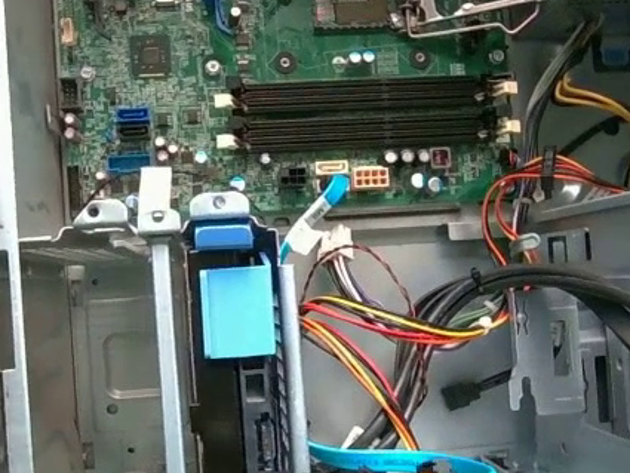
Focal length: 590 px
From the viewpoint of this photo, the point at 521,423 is 0.341 m away.
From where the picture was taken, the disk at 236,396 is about 0.170 m away.
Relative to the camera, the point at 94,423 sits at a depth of 0.300 m.
